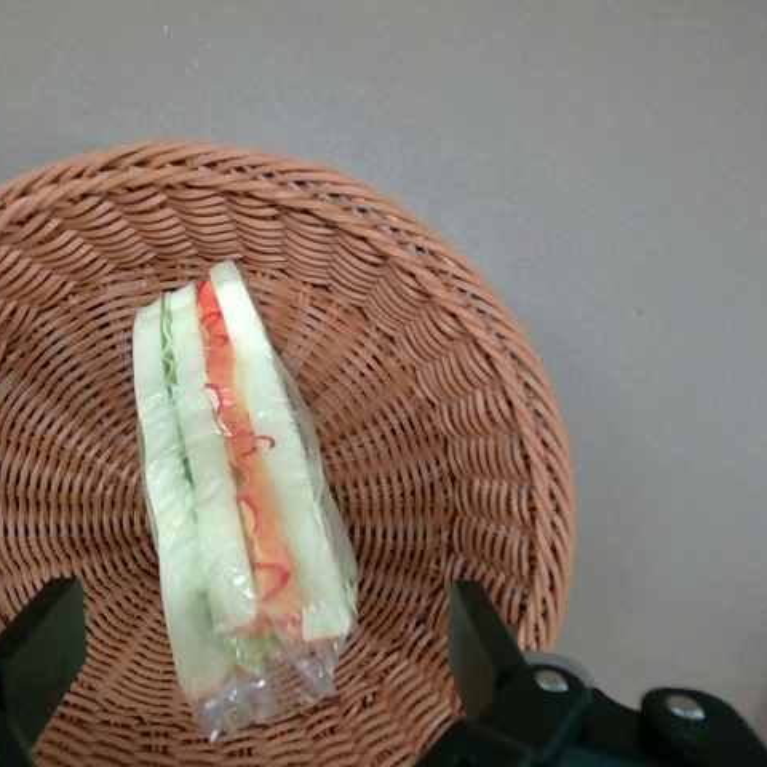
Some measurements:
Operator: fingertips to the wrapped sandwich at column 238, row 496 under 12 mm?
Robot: no
